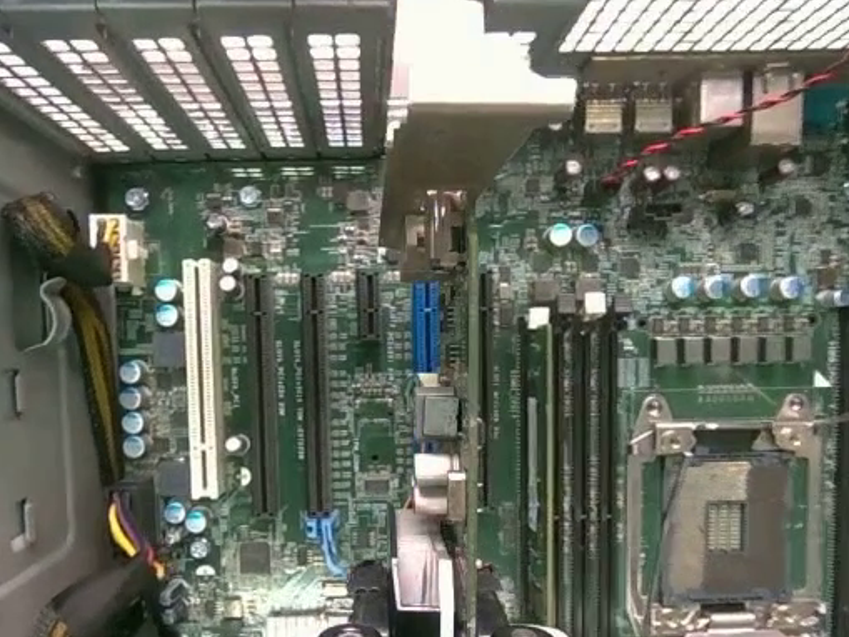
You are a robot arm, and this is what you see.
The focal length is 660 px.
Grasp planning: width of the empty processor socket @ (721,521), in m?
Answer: 0.047 m
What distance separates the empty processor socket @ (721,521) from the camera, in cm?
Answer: 25.2 cm
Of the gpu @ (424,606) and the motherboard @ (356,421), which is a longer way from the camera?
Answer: The motherboard
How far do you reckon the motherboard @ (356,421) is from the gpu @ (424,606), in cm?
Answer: 13.3 cm
